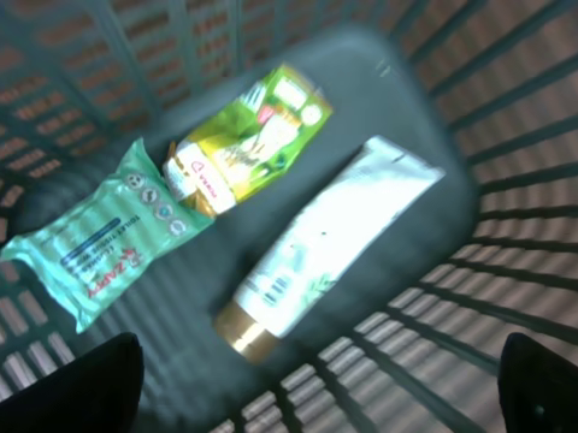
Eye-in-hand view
[request] If a laser pointer held at the long packet at (242, 149) put its dot on the teal packet at (89, 253), in which direction across the image was it shining, right or left?
[reply] left
[request] In the horizontal range covered by the teal packet at (89, 253) and the long packet at (242, 149), is the teal packet at (89, 253) at the left or right end?
[reply] left
[request] Sweeping your gaze up the frame from its lower edge, which would you notice first, the long packet at (242, 149) or the teal packet at (89, 253)?
[reply] the teal packet
[request] If the image is covered over from the bottom upward, is the teal packet at (89, 253) hidden before the long packet at (242, 149)?
[reply] yes
[request] Would the basket at (542, 90) be left of centre in a horizontally flipped copy of this image?
[reply] yes
